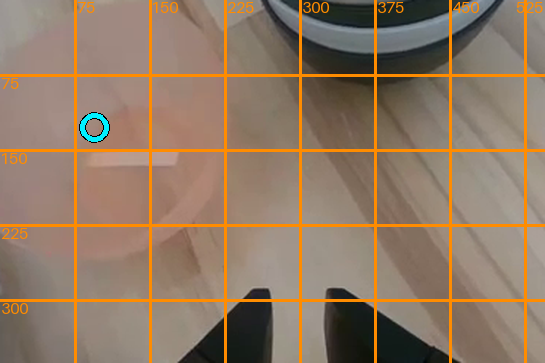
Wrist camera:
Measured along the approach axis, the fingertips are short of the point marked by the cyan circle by 10.9 inches.
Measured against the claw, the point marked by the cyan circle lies left.
